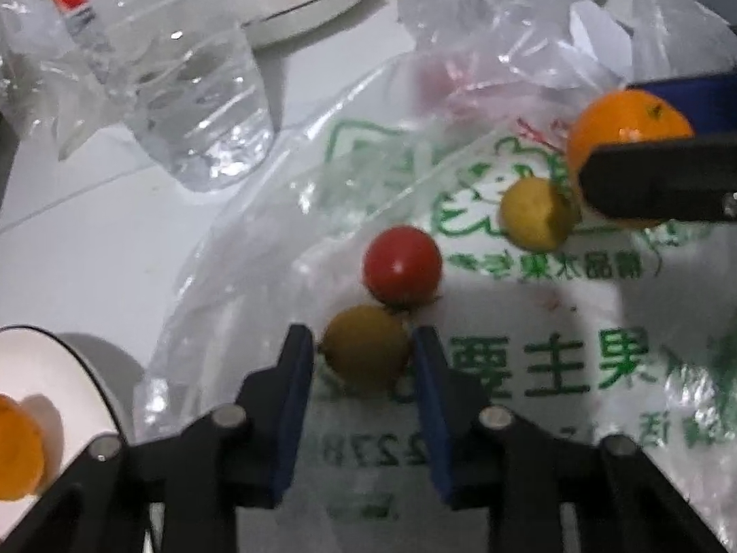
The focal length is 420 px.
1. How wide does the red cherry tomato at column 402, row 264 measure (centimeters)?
2.6
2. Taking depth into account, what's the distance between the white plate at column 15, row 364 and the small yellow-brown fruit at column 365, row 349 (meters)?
0.153
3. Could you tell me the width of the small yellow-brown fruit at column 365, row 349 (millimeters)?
27
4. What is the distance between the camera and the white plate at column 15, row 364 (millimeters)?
129
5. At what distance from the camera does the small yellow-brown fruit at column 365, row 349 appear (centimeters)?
11.5
